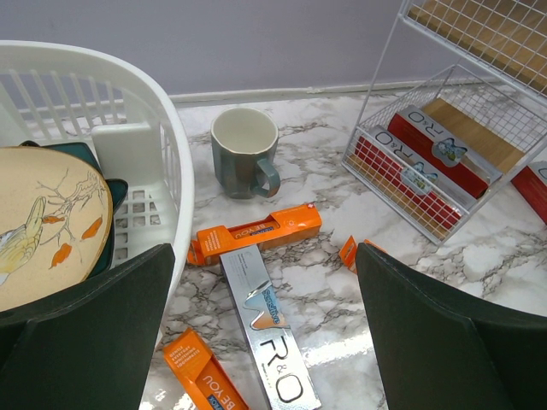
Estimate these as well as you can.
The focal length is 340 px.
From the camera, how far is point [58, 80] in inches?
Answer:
15.8 inches
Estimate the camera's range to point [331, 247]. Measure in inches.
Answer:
18.2 inches
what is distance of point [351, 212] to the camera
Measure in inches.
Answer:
19.7 inches
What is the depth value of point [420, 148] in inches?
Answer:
21.7 inches
